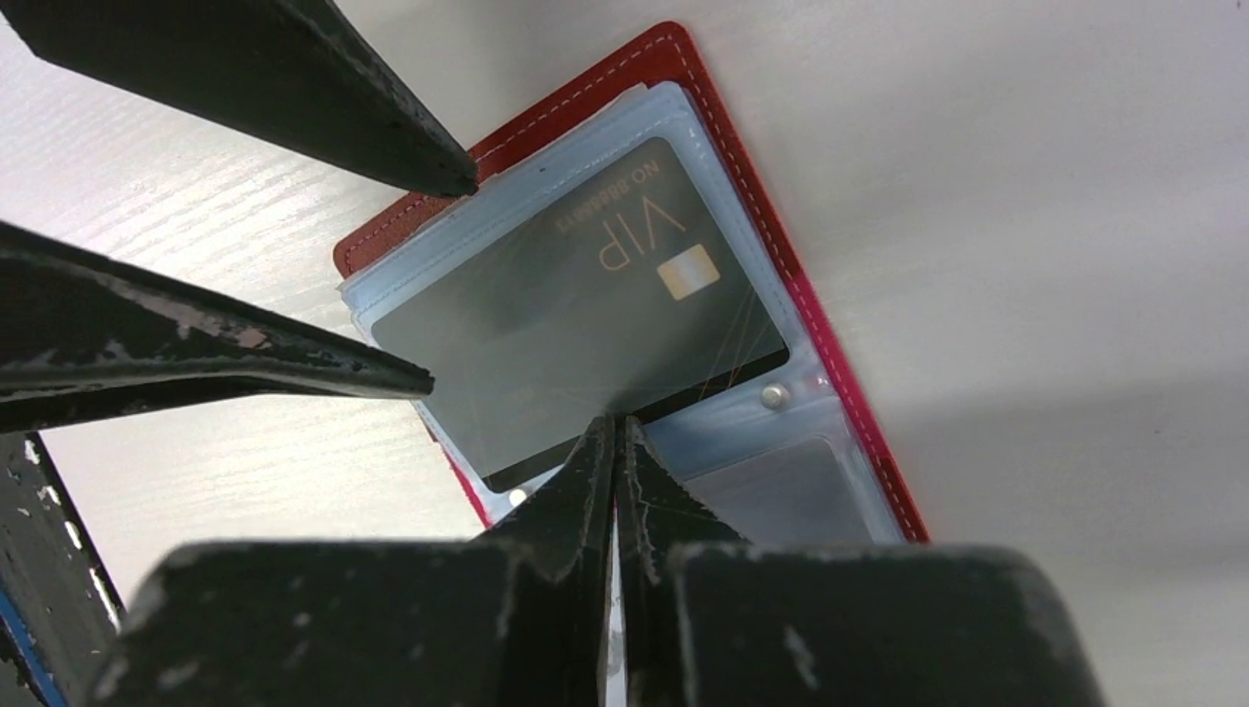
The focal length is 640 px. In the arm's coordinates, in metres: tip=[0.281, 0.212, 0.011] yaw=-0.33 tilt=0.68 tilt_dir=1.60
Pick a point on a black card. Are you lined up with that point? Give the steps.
Black card: at (600, 317)
Going straight down, the gripper lands at: (622, 417)
Gap right in the image ≈ -0.003 m
Gap up in the image ≈ 0.027 m
Image right, in the arm's axes = (cos(yaw), sin(yaw)) = (cos(-0.33), sin(-0.33)) = (0.946, -0.324)
Image up, in the arm's axes = (-sin(yaw), cos(yaw)) = (0.324, 0.946)
Move = gap right * image right + gap up * image up = -0.003 * (0.946, -0.324) + 0.027 * (0.324, 0.946) = (0.006, 0.027) m
Goal = tip + move = (0.281, 0.212) + (0.006, 0.027) = (0.287, 0.239) m
Length of the move = sqrt(0.006^2 + 0.027^2) = 0.028 m
Lined up (within 0.02 m)? 0.028 >= 0.02, so no
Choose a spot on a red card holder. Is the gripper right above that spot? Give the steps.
Red card holder: at (657, 59)
Going straight down, the gripper lands at: (622, 417)
Gap right in the image ≈ 0.008 m
Gap up in the image ≈ 0.080 m
Image right, in the arm's axes = (cos(yaw), sin(yaw)) = (cos(-0.33), sin(-0.33)) = (0.946, -0.324)
Image up, in the arm's axes = (-sin(yaw), cos(yaw)) = (0.324, 0.946)
Move = gap right * image right + gap up * image up = 0.008 * (0.946, -0.324) + 0.080 * (0.324, 0.946) = (0.033, 0.073) m
Goal = tip + move = (0.281, 0.212) + (0.033, 0.073) = (0.314, 0.285) m
Length of the move = sqrt(0.033^2 + 0.073^2) = 0.080 m
Lined up (within 0.02 m)? 0.080 >= 0.02, so no
